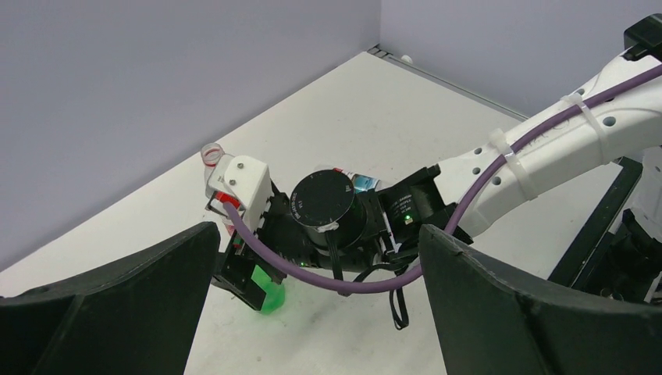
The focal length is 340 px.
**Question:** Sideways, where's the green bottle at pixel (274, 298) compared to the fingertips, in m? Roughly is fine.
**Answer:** Should be 0.08 meters left.

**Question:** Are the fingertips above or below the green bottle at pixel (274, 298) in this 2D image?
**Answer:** In the 2D image, the fingertips are above the green bottle at pixel (274, 298).

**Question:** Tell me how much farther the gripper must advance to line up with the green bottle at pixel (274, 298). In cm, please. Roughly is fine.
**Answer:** I'd say 12 centimeters.

